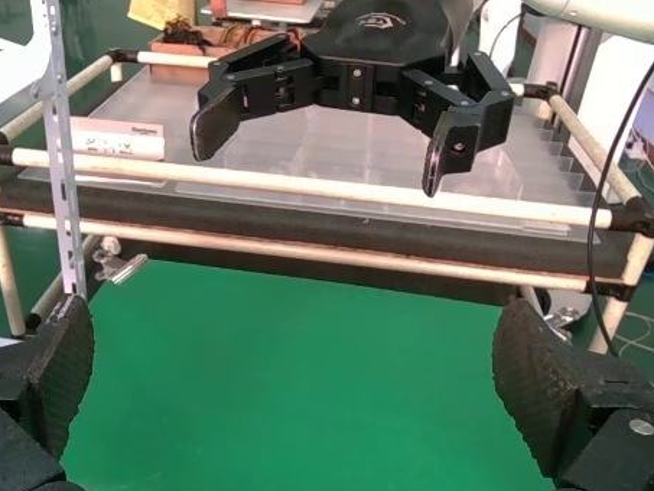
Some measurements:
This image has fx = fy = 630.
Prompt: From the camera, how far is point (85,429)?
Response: roughly 21.8 inches

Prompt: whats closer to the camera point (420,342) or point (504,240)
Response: point (420,342)

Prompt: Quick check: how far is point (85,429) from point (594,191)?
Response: roughly 35.8 inches

